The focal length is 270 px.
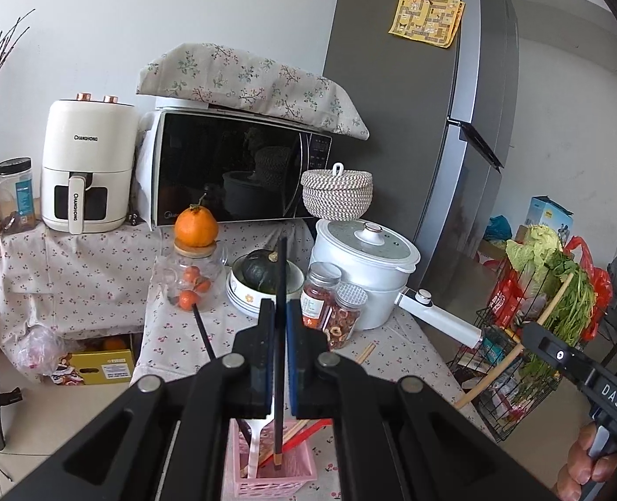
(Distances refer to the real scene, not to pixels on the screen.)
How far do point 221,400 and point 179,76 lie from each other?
1.610 ft

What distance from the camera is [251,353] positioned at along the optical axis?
83mm

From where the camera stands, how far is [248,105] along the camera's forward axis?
19.22 inches

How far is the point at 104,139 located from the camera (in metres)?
0.389

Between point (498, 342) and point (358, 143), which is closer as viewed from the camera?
point (498, 342)

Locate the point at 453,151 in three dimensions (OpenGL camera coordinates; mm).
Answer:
(394, 255, -611)

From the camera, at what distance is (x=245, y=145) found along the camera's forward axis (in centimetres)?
55.0

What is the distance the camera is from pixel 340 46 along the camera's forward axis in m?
0.802

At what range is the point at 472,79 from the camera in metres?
0.512

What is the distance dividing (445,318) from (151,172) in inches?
26.15

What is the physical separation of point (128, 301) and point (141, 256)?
0.126 m

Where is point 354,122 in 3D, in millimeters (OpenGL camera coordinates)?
(129, 336, -649)

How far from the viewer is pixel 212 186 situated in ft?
1.803

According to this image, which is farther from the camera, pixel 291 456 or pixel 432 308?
pixel 432 308

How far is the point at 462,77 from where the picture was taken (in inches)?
20.90

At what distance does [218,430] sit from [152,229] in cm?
57.3

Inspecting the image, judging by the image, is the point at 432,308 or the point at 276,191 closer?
the point at 432,308

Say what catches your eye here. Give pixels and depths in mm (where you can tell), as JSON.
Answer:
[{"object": "wire vegetable rack", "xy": [524, 349]}, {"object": "black chopstick", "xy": [281, 271], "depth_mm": 146}, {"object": "white pot", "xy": [363, 271], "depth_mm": 482}, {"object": "microwave", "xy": [239, 165], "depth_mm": 566}, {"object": "white spoon handle", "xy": [255, 441], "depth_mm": 218}, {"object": "pink basket", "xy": [291, 478]}]
